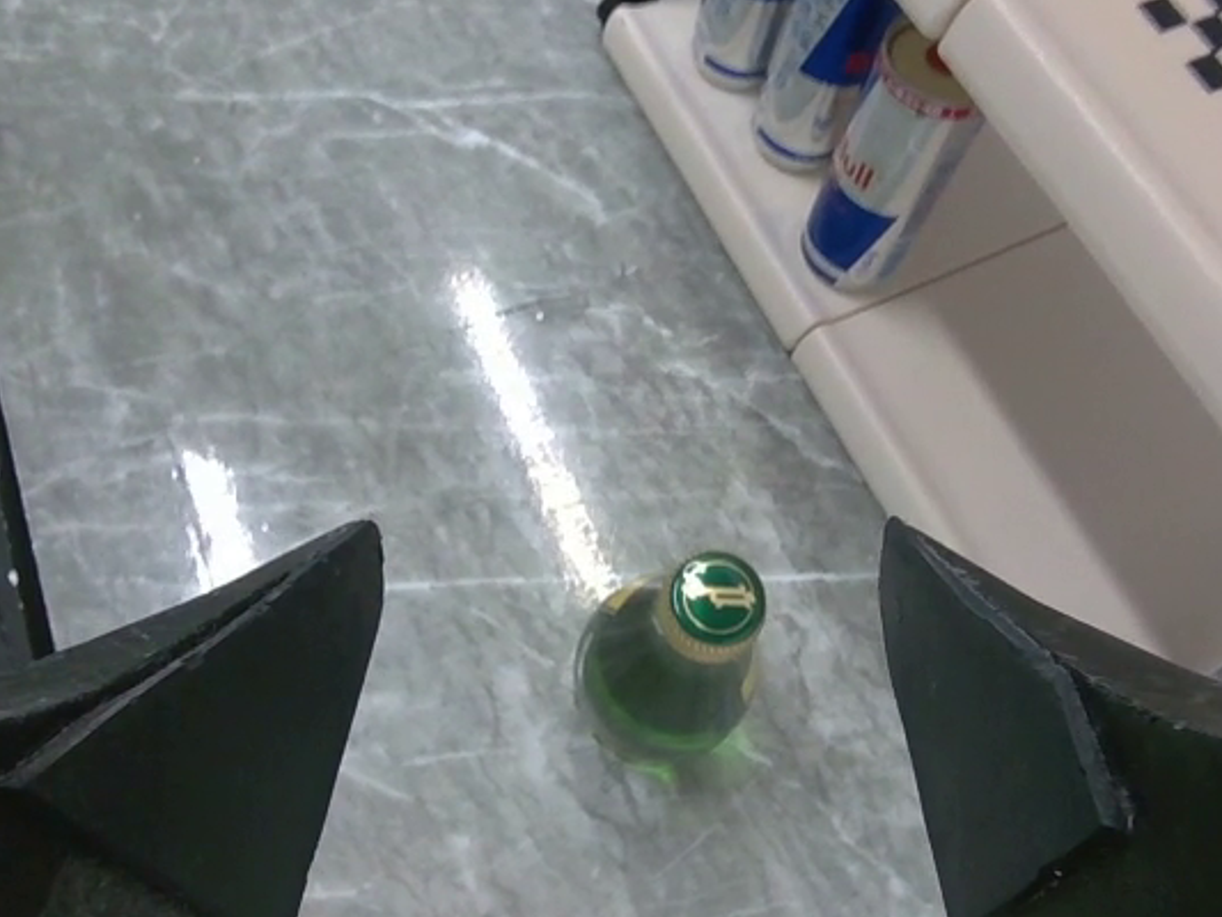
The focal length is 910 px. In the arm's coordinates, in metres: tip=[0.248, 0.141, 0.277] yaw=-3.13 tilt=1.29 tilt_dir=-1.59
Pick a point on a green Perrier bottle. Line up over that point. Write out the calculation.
Green Perrier bottle: at (627, 670)
Going straight down, the gripper lands at: (586, 698)
Error right in the image ≈ 0.011 m
Error up in the image ≈ 0.004 m
Image right, in the arm's axes = (cos(yaw), sin(yaw)) = (cos(-3.13), sin(-3.13)) = (-1.000, -0.012)
Image up, in the arm's axes = (-sin(yaw), cos(yaw)) = (0.012, -1.000)
Move = error right · image right + error up · image up = 0.011 · (-1.000, -0.012) + 0.004 · (0.012, -1.000) = (-0.011, -0.004) m
Target = tip + move = (0.248, 0.141) + (-0.011, -0.004) = (0.237, 0.137) m
Length of the move = √((-0.011)² + (-0.004)²) = 0.012 m
Lined up before moving (within 0.02 m)? 0.012 < 0.02, so yes
